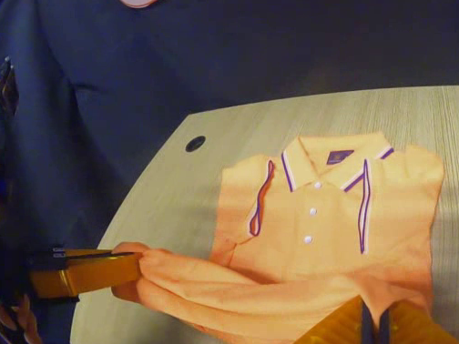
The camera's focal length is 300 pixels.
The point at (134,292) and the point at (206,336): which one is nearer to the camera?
the point at (134,292)
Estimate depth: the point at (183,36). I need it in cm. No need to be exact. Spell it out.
sixty-one centimetres
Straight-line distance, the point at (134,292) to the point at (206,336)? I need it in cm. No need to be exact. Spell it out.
eleven centimetres
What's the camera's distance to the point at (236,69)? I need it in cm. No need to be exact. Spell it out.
sixty-three centimetres
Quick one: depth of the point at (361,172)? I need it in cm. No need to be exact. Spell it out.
thirty-five centimetres
